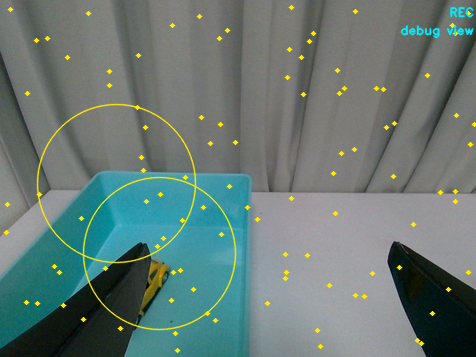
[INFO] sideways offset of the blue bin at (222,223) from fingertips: Left: 3 cm
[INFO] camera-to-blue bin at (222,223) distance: 49 cm
